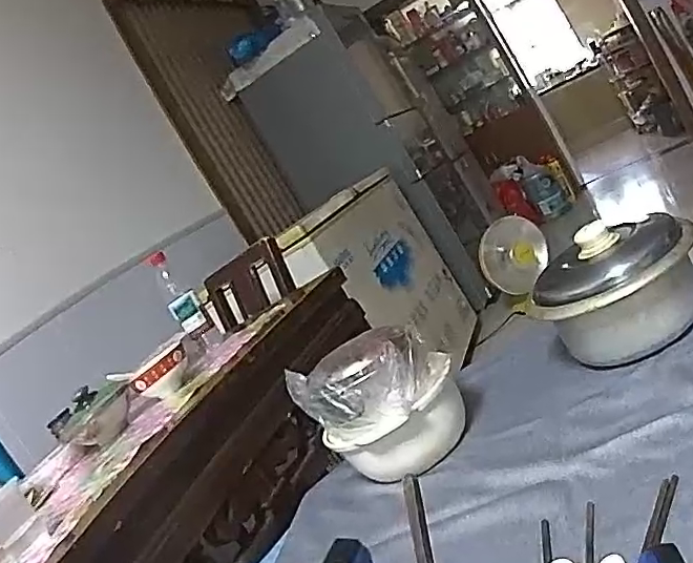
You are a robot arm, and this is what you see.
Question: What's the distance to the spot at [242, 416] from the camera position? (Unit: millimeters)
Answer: about 884mm

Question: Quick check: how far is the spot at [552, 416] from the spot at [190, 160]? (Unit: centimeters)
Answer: about 250.0cm

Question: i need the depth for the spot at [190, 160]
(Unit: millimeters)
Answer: about 2865mm

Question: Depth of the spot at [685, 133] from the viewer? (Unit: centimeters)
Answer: about 428.9cm

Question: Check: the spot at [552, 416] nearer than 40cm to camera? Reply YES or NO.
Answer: NO

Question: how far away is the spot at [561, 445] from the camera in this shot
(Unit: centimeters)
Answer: about 59.6cm

